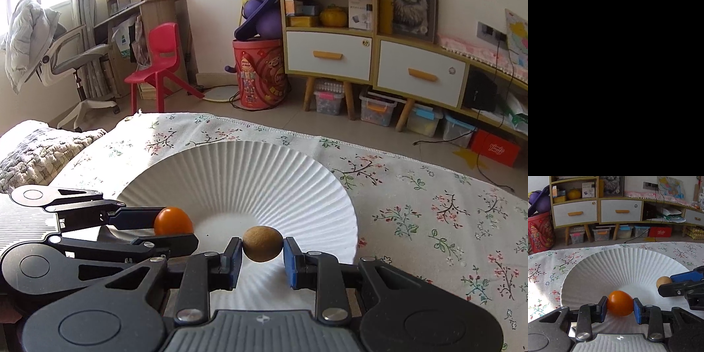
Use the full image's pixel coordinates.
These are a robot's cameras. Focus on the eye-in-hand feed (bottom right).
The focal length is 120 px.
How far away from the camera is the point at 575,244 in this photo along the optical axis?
106.1cm

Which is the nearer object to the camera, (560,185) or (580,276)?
(580,276)

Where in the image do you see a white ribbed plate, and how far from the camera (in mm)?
(627, 264), 230 mm

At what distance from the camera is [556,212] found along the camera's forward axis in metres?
0.832

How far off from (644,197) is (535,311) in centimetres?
113.2

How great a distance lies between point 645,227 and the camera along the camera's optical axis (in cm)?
115.2

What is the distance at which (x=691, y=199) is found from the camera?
125.9 cm

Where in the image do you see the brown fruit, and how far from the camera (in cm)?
(662, 281), 16.0 cm

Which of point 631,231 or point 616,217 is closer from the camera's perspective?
point 616,217

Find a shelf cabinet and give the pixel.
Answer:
(590, 199)

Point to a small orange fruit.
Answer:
(620, 303)

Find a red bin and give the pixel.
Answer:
[539, 231]

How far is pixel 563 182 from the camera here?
30.19 inches

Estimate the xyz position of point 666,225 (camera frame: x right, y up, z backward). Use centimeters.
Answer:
(53.7, 42.1, -121.6)

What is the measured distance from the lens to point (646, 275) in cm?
21.7

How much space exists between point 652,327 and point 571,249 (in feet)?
0.937

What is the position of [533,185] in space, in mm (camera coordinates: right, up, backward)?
(-794, 769, -809)

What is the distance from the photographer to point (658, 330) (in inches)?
2.48

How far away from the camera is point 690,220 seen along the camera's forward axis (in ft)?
3.791

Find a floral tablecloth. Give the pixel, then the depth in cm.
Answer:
(532, 277), 21.4 cm

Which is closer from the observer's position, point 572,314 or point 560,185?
point 572,314

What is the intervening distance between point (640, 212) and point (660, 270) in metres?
0.930

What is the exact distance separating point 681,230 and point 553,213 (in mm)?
1376
